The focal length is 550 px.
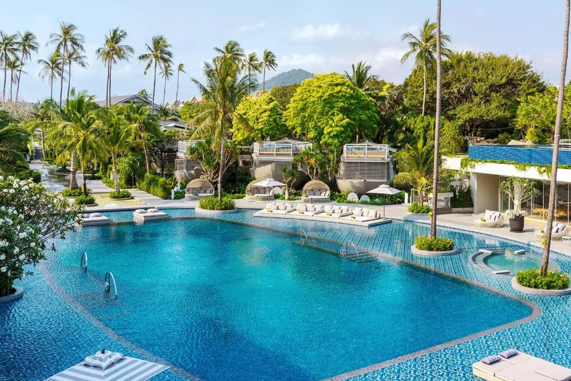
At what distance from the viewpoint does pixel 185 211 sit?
3634 cm

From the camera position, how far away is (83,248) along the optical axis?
2571 centimetres

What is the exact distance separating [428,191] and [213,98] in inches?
581

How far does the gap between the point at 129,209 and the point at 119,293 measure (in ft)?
61.0

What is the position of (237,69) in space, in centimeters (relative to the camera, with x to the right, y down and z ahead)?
(-332, -838, 3803)

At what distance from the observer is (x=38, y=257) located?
44.2 feet

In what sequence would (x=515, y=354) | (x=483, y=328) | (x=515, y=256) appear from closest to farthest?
(x=515, y=354)
(x=483, y=328)
(x=515, y=256)

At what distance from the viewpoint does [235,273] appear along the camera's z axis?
21.0 metres

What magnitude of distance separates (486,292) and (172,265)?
11920 mm

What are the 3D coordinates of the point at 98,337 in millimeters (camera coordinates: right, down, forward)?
(-4637, 3639, 14486)

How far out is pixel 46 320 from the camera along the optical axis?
626 inches

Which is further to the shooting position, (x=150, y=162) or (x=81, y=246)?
(x=150, y=162)

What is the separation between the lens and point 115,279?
2048cm

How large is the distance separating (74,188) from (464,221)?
2791 cm

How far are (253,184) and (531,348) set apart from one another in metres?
27.8

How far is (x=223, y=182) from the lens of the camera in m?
43.7

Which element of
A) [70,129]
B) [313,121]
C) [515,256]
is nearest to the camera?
[515,256]

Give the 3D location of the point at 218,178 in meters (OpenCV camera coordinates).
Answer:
(-5.05, -0.96, 42.34)

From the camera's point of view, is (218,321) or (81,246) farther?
(81,246)

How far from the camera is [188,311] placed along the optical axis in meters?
16.7

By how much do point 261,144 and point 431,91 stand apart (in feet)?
63.9

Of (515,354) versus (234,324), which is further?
(234,324)

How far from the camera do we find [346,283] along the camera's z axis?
63.2ft
